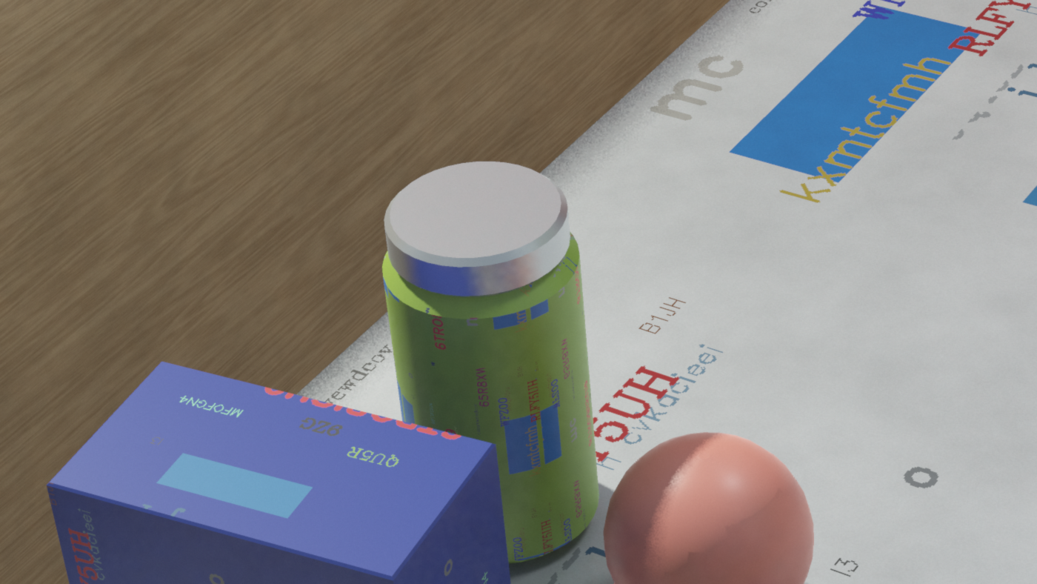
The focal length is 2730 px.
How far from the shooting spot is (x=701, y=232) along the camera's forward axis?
1.065 meters

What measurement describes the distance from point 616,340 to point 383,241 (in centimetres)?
44.9

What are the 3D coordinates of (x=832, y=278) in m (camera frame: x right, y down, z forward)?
(0.119, -0.005, 1.034)

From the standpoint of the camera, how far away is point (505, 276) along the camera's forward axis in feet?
2.773

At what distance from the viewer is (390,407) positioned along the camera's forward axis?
99.0 cm

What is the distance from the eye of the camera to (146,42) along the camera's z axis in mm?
1234

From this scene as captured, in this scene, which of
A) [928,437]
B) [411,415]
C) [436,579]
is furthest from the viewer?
[928,437]

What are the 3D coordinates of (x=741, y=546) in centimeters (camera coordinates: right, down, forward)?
(6.8, 7.8, 83.6)

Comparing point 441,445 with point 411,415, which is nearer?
point 441,445

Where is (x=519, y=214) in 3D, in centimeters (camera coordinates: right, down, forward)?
(0.0, -2.4, 85.9)

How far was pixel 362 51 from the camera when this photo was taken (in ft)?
4.532

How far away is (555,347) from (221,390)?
0.107 m

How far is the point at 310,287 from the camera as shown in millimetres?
1400

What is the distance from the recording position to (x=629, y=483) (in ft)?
2.810

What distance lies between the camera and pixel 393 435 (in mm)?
841

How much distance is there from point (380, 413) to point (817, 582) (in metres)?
0.181

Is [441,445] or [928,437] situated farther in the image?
[928,437]

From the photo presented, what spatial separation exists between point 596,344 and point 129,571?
235 mm

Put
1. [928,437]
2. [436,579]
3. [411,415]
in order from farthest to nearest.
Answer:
[928,437] → [411,415] → [436,579]

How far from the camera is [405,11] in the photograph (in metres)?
1.405

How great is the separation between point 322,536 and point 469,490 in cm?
4.9

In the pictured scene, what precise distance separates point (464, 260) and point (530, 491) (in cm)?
9.3

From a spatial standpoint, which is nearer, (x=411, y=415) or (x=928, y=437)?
(x=411, y=415)
